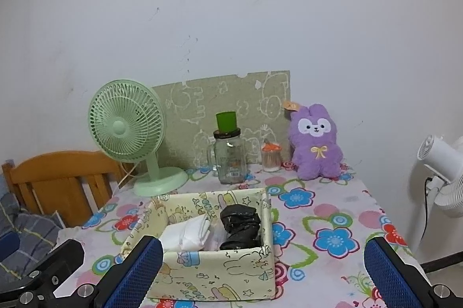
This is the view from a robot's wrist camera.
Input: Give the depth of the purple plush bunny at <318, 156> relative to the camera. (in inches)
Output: 24.1 in.
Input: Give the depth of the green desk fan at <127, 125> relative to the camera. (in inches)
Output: 19.7 in.
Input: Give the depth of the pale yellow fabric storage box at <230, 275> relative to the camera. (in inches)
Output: 10.7 in.
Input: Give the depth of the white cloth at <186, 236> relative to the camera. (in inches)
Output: 12.7 in.
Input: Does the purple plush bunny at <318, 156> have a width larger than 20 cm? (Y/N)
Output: N.
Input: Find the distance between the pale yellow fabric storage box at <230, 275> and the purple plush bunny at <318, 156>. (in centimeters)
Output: 41.8 cm.
